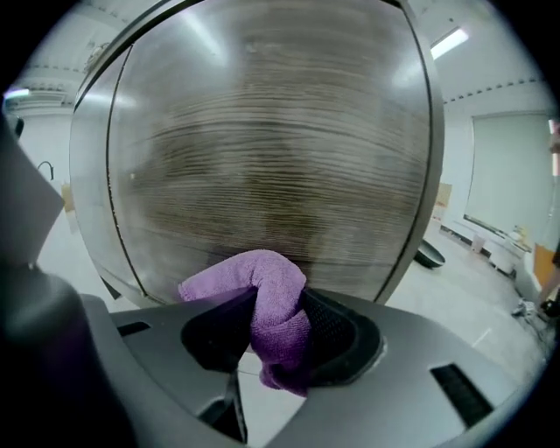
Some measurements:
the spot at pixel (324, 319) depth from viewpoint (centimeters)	6.8
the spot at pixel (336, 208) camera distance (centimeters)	9.5
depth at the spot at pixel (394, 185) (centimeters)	8.2
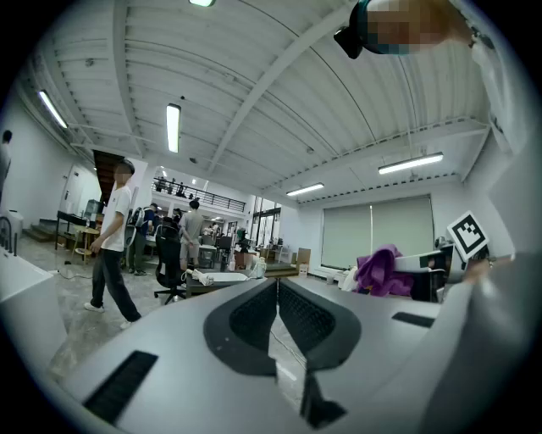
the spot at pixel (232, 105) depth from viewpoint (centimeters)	139.1
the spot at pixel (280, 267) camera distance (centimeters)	432.4
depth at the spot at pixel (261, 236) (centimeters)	529.8
